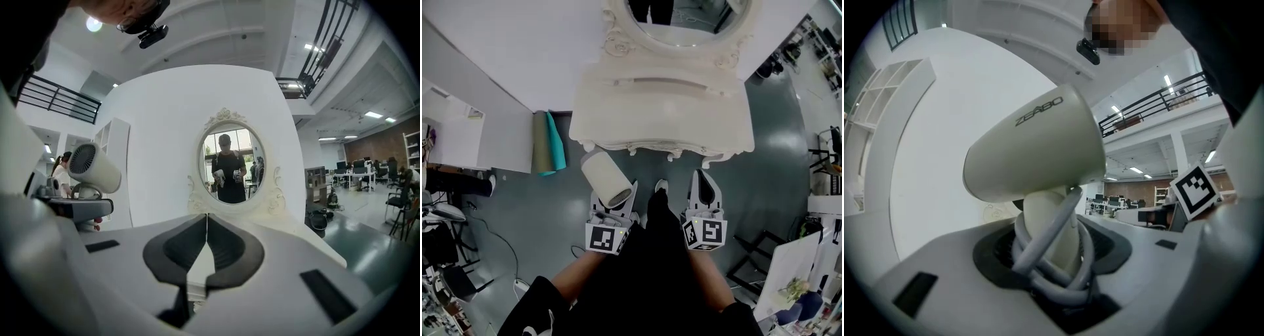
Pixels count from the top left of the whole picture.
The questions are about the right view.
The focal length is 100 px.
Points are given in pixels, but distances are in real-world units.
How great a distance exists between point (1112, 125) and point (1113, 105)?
2148 millimetres

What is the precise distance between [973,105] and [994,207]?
2.378 ft

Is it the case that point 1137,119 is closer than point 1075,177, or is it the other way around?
point 1075,177

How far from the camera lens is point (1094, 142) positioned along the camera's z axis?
2.52 inches

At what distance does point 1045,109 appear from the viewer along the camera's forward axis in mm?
71

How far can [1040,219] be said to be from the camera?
7.8 centimetres

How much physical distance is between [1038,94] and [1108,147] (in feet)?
9.06

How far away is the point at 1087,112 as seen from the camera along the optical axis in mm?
62

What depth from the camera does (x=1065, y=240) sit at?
0.07m

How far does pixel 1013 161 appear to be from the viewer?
79 mm

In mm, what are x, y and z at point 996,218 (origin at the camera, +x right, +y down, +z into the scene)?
(-344, 313, 513)

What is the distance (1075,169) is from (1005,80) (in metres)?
1.07

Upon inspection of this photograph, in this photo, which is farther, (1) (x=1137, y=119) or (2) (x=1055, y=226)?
(1) (x=1137, y=119)

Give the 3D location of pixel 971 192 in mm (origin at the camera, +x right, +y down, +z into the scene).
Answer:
(-103, 31, 102)

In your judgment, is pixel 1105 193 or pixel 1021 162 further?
pixel 1105 193

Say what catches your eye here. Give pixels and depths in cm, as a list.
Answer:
- barrel (1034, 150): 7.3 cm

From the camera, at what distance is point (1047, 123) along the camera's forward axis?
0.07 metres

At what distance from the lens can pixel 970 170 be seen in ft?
0.32
